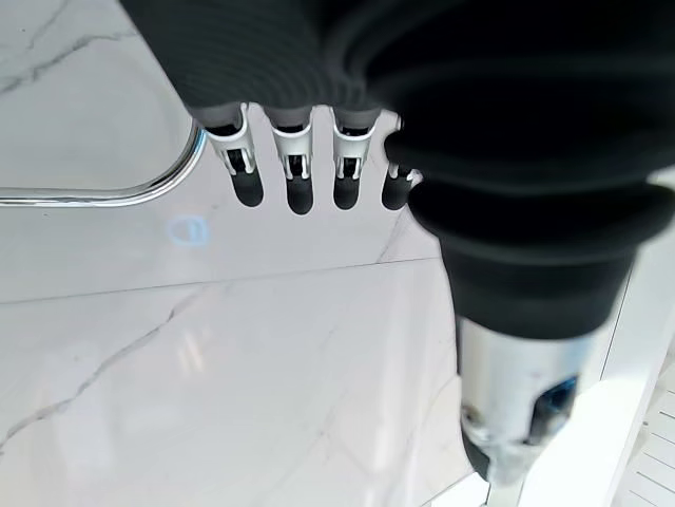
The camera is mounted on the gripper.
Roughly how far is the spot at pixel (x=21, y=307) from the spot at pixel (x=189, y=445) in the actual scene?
Roughly 31.8 centimetres.

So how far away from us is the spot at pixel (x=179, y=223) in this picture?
Roughly 46.3 centimetres.

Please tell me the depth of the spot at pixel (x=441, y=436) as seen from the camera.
Roughly 99.4 centimetres.

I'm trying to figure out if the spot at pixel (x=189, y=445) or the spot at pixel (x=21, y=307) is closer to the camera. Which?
The spot at pixel (x=21, y=307).

